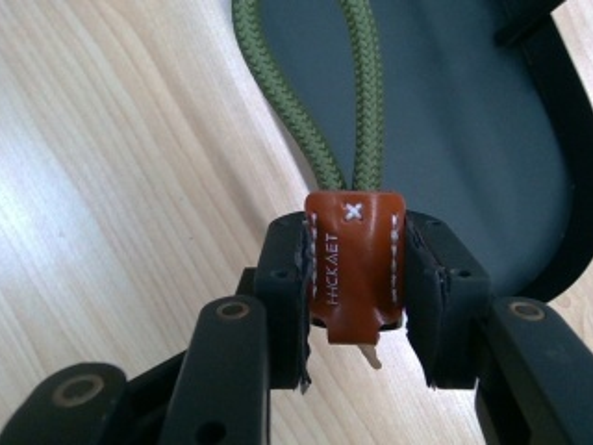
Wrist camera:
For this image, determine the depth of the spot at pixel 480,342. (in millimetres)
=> 71 millimetres
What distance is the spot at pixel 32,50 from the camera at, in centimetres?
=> 24 centimetres
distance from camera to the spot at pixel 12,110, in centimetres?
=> 24 centimetres
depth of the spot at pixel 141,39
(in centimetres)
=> 24 centimetres
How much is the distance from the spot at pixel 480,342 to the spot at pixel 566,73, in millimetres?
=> 217 millimetres
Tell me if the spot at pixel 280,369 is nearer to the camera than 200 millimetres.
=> yes
